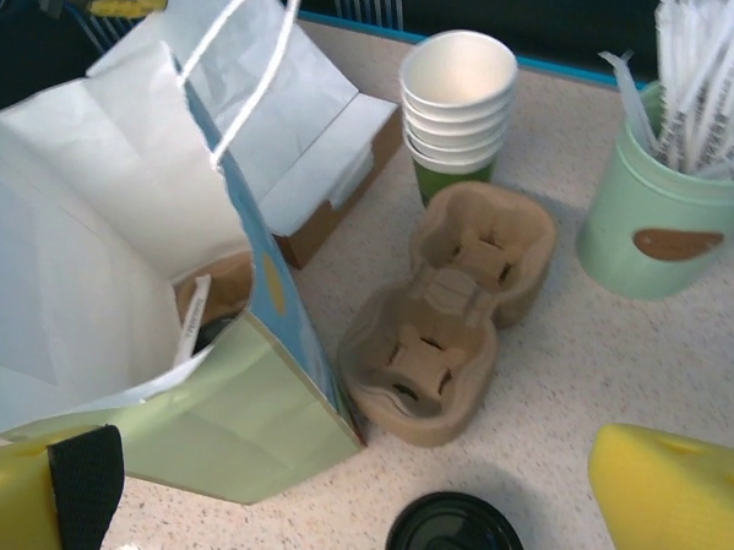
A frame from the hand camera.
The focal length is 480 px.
> Would the mint-green cup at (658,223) appear on the right or left if this photo were shown unmirrored?
right
> If I slice the image with a vertical cut through the gripper, which piece, left or right, would not contain the black round lid?
left
> Which direction, right or left, in the image should the black round lid be carried to place it onto the mint-green cup?
right
> After rotating the image 180 degrees, would the mint-green cup be shown lower than the black round lid?
yes
